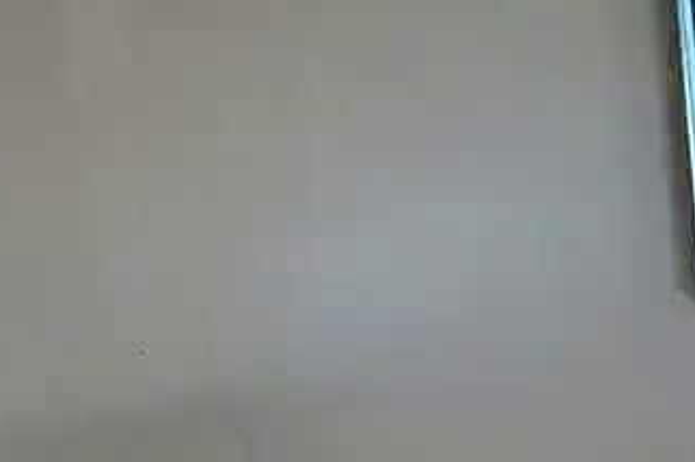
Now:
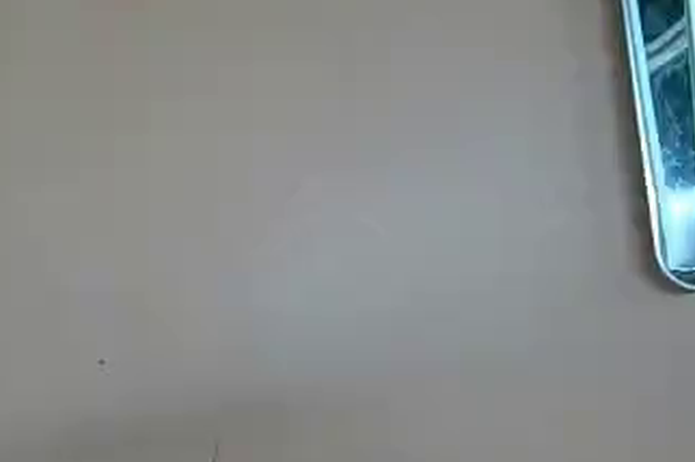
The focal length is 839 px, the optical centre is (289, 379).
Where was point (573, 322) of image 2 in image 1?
[613, 332]
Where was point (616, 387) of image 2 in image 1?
[653, 399]
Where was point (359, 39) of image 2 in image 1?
[412, 38]
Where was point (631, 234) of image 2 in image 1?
[675, 246]
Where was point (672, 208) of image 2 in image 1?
out of view
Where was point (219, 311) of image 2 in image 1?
[258, 305]
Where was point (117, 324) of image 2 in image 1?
[154, 313]
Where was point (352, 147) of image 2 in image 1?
[400, 146]
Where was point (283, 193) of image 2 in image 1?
[329, 188]
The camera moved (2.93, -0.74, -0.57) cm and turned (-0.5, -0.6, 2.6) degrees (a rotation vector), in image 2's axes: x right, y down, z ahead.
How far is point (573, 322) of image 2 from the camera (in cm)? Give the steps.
In image 1: (613, 332)
Lens distortion: small
Without the rotation = (613, 332) rotated by (0.5, 0.6, -2.6) degrees = (621, 310)
Shift in x = 621 - 573 = 48 px
Pixels from centre = 621 - 289 = 332 px
Depth = (focal length · move right - pixels from centre · move ahead) / shift = (839 · 2.93 - 332 · (-0.57)) / 48 = (2458.27 - (-189.24)) / 48 = 2647.51 / 48 = 55.2 cm
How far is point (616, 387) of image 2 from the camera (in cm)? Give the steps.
In image 1: (653, 399)
Lens distortion: small
Without the rotation = (653, 399) rotated by (0.5, 0.6, -2.6) degrees = (664, 375)
Shift in x = 664 - 616 = 48 px
Pixels from centre = 664 - 289 = 375 px
Depth = (focal length · move right - pixels from centre · move ahead) / shift = (839 · 2.93 - 375 · (-0.57)) / 48 = (2458.27 - (-213.75)) / 48 = 2672.02 / 48 = 55.7 cm
